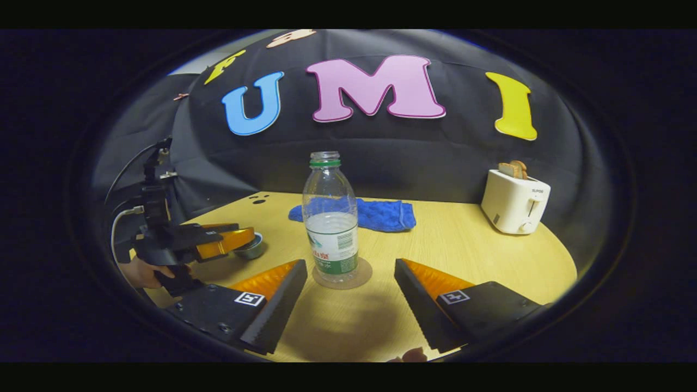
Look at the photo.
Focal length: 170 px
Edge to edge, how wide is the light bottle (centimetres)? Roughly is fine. 6
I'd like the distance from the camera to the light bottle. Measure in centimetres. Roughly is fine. 18
